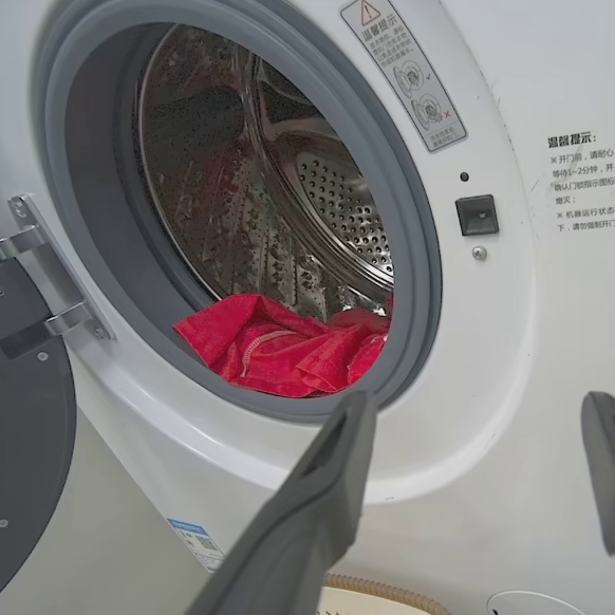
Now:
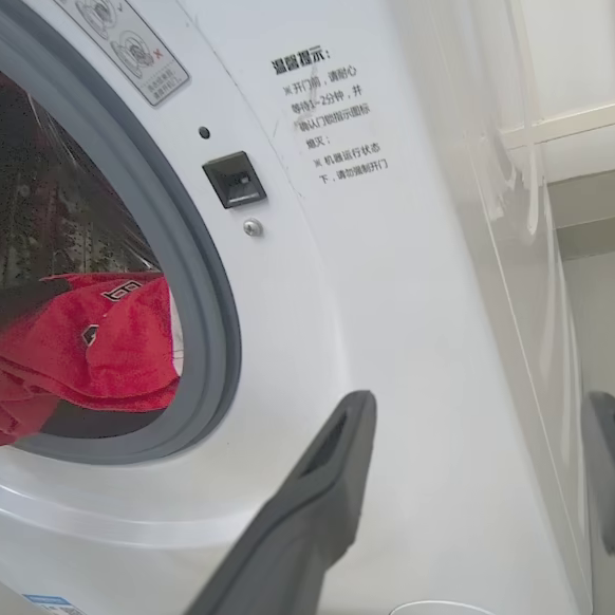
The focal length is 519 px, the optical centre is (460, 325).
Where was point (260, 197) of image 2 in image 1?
[493, 231]
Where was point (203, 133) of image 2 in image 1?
[463, 177]
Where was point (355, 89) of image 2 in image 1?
[608, 166]
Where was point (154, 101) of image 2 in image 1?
[432, 148]
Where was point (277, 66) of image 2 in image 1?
[551, 141]
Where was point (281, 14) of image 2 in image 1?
[567, 105]
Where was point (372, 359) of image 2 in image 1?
[552, 371]
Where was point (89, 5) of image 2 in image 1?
[403, 71]
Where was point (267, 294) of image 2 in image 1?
[473, 305]
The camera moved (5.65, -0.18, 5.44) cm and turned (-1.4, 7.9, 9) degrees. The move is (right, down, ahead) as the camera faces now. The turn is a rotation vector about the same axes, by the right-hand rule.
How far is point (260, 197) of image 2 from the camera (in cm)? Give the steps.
Match in image 1: (493, 231)
Lens distortion: small
Without the rotation = (493, 231) rotated by (1.4, -7.9, -9) degrees = (405, 219)
Disparity in x = 405 - 260 = 145 px
Pixels from centre = 405 - 460 = -55 px
Depth = (focal length × move right - pixels from centre × move ahead) / disparity = (519 × 5.65 - (-55) × 5.44) / 145 = (2932.35 - (-299.2)) / 145 = 3231.55 / 145 = 22.3 cm
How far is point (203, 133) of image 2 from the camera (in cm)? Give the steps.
Match in image 1: (463, 177)
Lens distortion: small
Without the rotation = (463, 177) rotated by (1.4, -7.9, -9) degrees = (366, 168)
Disparity in x = 366 - 203 = 163 px
Pixels from centre = 366 - 460 = -94 px
Depth = (focal length × move right - pixels from centre × move ahead) / disparity = (519 × 5.65 - (-94) × 5.44) / 163 = (2932.35 - (-511.36)) / 163 = 3443.71 / 163 = 21.1 cm
